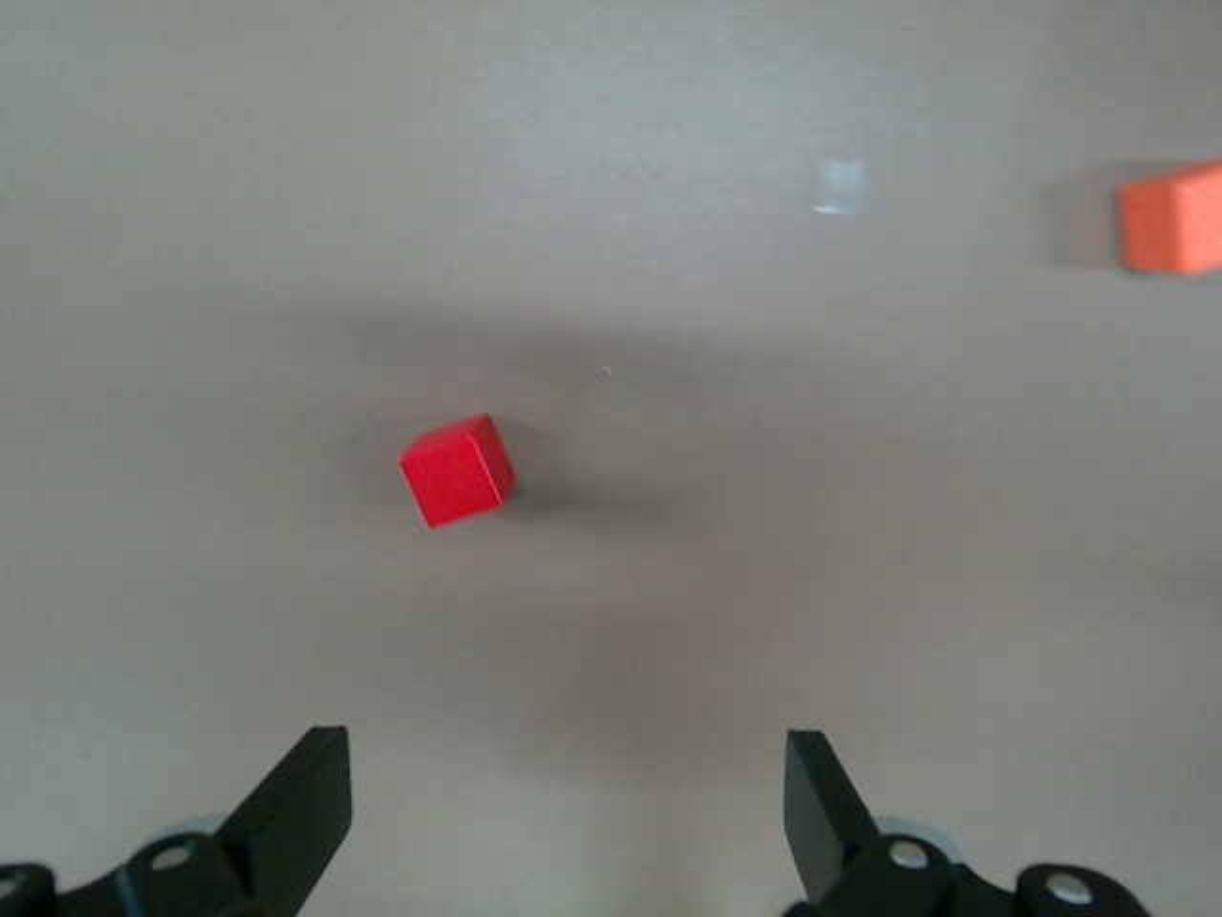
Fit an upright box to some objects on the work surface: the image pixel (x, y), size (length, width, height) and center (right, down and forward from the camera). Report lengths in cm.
- red cube: [453, 472]; [5.5, 5.3, 5.0]; [-9.1, 0.2, 45.8] cm

